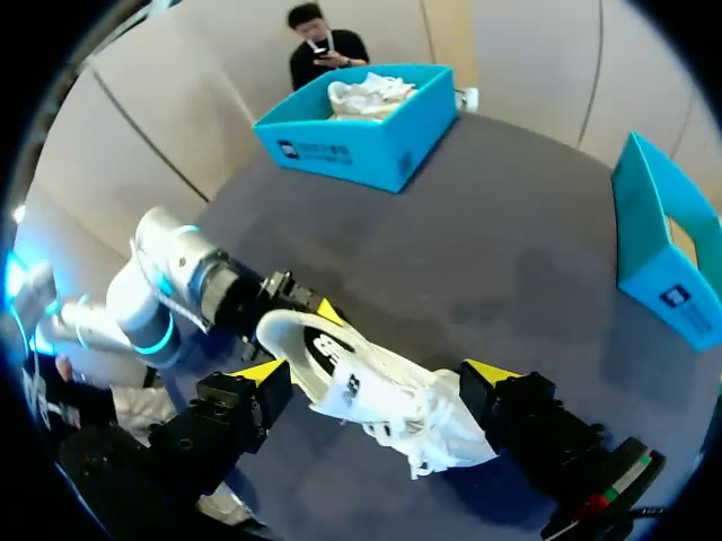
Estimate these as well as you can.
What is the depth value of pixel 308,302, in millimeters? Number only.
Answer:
284
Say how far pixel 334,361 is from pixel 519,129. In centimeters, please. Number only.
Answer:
60.3
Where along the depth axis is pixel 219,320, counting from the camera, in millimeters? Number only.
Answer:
208
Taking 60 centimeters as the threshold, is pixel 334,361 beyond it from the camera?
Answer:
nope
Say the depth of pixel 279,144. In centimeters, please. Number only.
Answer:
43.4
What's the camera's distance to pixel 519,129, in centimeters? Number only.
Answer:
40.1
